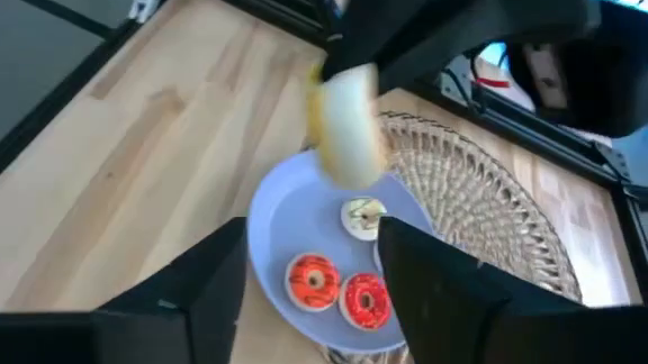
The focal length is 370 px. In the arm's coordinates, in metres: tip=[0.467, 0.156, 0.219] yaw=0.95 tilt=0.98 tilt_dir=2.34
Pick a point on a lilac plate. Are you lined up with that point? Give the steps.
Lilac plate: at (277, 226)
Where the gripper would land if lowered vertically: (225, 352)
Gap right in the image ≈ 0.036 m
Gap up in the image ≈ 0.107 m
Image right, in the arm's axes = (cos(yaw), sin(yaw)) = (cos(0.95), sin(0.95)) = (0.582, 0.813)
Image up, in the arm's axes = (-sin(yaw), cos(yaw)) = (-0.813, 0.582)
Move = gap right × image right + gap up × image up = 0.036 × (0.582, 0.813) + 0.107 × (-0.813, 0.582) = (-0.066, 0.092) m
Goal = tip + move = (0.467, 0.156) + (-0.066, 0.092) = (0.401, 0.248) m
Length of the move = √((-0.066)² + 0.092²) = 0.113 m
Lined up (within 0.02 m)? 0.113 ≥ 0.02, so no
